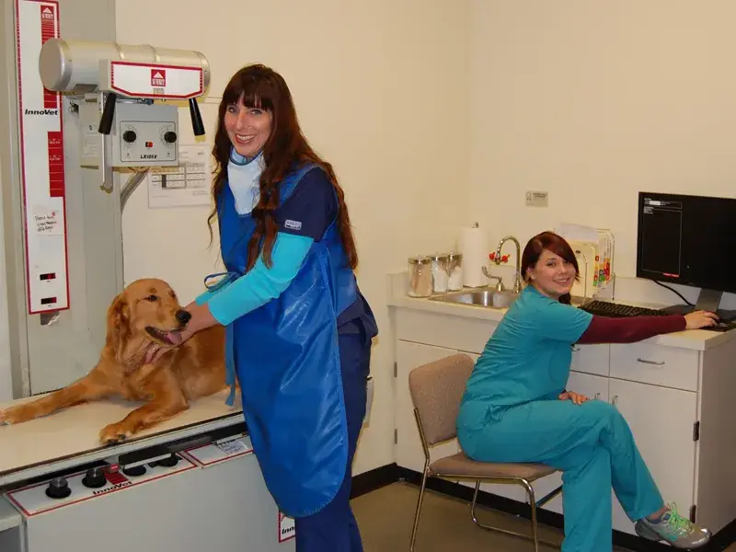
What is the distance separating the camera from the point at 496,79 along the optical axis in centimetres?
395

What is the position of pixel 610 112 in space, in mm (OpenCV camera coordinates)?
(991, -667, 3607)

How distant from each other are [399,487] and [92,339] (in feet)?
5.49

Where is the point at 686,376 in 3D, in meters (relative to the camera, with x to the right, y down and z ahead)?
(1.08, 0.34, 2.98)

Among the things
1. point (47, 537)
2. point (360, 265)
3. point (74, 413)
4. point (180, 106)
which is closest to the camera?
point (47, 537)

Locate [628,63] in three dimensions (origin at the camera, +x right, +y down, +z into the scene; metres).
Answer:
(1.04, -0.85, 3.53)

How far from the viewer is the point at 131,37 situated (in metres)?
2.76

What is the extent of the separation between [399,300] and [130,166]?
64.6 inches

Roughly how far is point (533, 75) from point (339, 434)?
2209 millimetres

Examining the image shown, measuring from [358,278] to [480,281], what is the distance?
626 mm

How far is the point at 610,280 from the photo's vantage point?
11.8 feet

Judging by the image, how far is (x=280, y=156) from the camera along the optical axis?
2160 mm

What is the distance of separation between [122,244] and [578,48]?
206 cm

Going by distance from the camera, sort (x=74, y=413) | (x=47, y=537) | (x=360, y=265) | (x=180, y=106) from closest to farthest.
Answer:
(x=47, y=537) < (x=74, y=413) < (x=180, y=106) < (x=360, y=265)

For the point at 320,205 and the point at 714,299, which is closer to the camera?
the point at 320,205

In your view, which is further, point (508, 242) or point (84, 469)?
point (508, 242)

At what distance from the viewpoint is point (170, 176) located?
9.59 ft

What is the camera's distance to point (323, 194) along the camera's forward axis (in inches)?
84.7

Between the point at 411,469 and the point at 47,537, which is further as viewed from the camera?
the point at 411,469

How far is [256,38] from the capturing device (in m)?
3.13

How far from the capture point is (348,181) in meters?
3.50

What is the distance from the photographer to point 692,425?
9.77 ft

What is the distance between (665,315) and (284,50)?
1678mm
